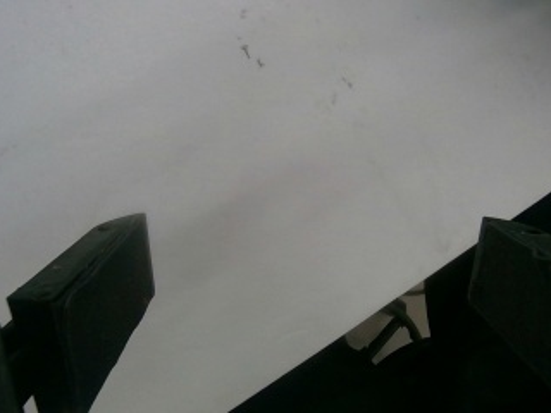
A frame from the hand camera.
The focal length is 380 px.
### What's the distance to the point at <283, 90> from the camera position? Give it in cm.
20.8 cm from the camera.

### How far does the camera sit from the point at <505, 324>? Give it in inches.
3.2 in, roughly.

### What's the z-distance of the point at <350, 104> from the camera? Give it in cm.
Roughly 21.6 cm.

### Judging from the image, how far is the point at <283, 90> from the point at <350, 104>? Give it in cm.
roughly 4.0 cm

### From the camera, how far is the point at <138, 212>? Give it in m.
Close to 0.188 m.

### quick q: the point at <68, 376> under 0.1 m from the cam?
yep

